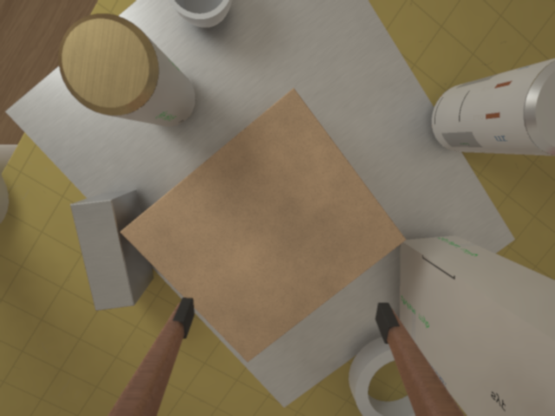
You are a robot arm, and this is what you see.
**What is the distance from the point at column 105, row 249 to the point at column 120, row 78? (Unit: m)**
0.150

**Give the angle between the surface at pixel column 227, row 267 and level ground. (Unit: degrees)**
0

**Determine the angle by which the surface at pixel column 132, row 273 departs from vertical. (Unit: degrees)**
1

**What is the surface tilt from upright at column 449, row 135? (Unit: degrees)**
0

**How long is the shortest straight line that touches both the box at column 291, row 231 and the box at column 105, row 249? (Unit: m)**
0.007

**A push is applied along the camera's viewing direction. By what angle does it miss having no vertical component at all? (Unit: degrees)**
78

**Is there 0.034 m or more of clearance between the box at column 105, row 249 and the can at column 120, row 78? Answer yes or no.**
yes

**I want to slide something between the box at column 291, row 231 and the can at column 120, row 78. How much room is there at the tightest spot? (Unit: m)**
0.043

